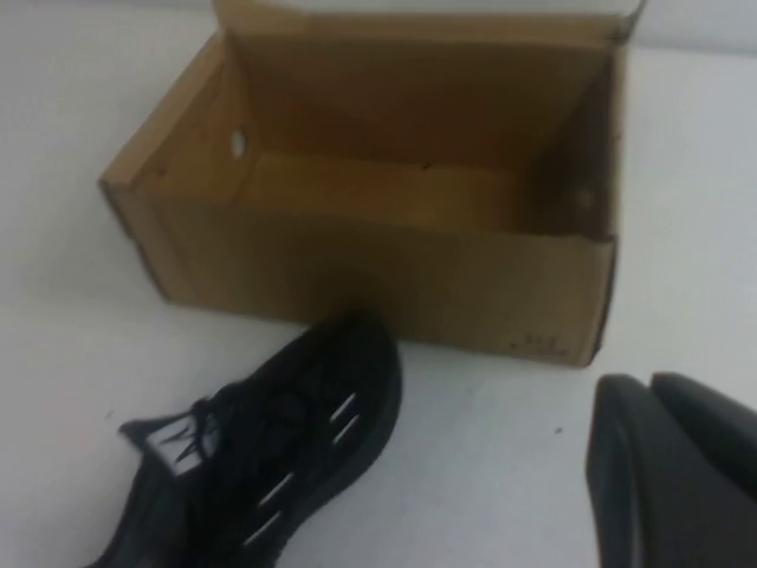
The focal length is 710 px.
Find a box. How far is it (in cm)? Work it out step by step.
Position in the image: (379, 272)
Endpoints: (138, 131), (618, 184)
Span in pixels = sqrt((618 - 138)**2 + (184 - 131)**2) = 483 px
Actual span ~ 33.2 cm
Distance from the camera = focal length * actual span / span in pixels = 710 * 33.2 / 483 = 48.8 cm
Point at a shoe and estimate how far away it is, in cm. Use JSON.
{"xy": [261, 463], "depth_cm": 41.8}
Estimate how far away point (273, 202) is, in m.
0.63
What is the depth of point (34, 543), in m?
0.43
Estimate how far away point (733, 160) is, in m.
0.61
